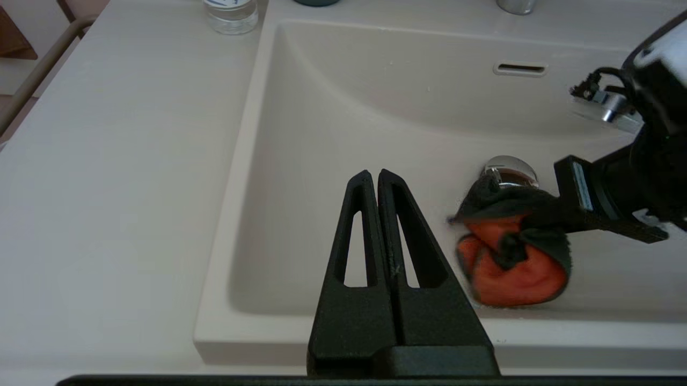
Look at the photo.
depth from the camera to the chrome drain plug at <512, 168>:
44 centimeters
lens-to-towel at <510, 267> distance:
32 centimeters
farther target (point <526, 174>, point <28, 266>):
Point <526, 174>
